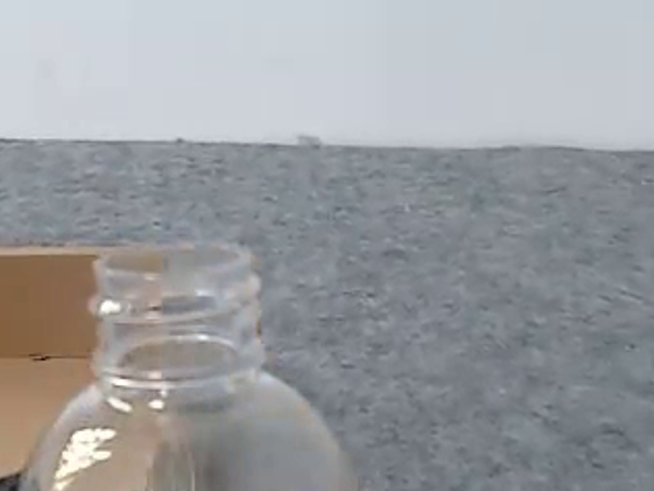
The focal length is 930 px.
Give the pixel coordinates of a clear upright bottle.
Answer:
[179,446]

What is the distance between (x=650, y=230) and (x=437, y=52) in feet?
0.44

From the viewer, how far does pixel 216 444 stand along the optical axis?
11.1 cm

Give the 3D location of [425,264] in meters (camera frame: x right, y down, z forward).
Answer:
(0.043, 0.009, 0.423)

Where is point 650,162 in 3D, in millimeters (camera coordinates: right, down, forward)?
(161, -40, 498)

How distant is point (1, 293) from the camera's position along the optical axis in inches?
13.61

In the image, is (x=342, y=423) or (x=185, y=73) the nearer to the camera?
(x=342, y=423)

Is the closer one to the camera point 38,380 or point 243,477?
point 243,477

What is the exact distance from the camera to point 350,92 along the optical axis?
0.50 metres

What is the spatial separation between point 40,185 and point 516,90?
9.76 inches

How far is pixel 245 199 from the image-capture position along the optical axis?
465mm

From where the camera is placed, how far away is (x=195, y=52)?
0.49 meters

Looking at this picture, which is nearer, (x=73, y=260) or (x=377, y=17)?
(x=73, y=260)

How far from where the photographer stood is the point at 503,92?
49.6cm

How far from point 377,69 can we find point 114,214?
15.3cm

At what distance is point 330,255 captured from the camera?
42.6 centimetres

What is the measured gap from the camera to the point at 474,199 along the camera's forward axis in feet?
1.53

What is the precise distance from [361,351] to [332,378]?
0.78 inches
